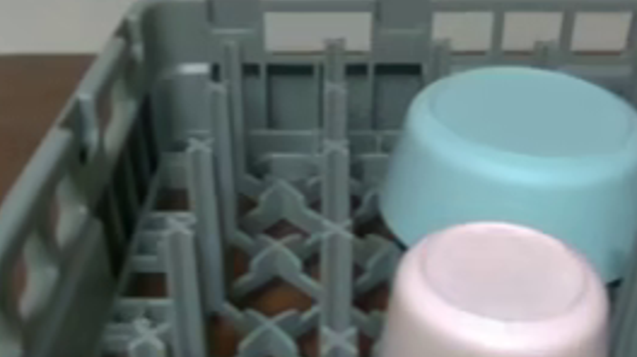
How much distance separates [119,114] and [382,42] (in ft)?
0.519

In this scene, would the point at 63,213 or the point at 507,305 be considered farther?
the point at 63,213

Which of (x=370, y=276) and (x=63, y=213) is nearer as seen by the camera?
(x=63, y=213)

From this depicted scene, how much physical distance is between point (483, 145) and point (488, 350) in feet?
0.393

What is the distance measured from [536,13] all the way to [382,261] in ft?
0.689

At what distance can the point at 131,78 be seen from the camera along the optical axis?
0.407 m

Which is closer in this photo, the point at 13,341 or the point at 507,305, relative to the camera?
the point at 507,305

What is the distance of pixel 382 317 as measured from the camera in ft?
1.101

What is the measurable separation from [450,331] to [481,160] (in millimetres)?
109

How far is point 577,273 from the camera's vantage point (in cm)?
21.5

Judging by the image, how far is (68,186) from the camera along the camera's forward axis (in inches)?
12.35

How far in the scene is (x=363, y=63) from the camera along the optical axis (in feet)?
1.507

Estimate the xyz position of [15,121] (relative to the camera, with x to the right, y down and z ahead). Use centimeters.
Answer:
(-20.4, -3.8, 52.3)

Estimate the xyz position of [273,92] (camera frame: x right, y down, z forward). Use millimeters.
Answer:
(-27, -51, 467)

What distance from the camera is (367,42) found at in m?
0.458

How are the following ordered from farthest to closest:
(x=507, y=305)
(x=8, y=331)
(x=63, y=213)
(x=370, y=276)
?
1. (x=370, y=276)
2. (x=63, y=213)
3. (x=8, y=331)
4. (x=507, y=305)

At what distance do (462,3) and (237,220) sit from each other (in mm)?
175

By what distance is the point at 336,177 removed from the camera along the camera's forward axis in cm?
35.9

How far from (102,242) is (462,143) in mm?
156

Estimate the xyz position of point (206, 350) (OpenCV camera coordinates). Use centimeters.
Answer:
(-4.2, 6.4, 29.1)

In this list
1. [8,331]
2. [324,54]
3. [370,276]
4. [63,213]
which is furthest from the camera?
[324,54]

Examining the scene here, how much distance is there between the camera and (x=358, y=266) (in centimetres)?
38.4

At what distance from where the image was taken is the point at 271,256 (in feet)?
1.197
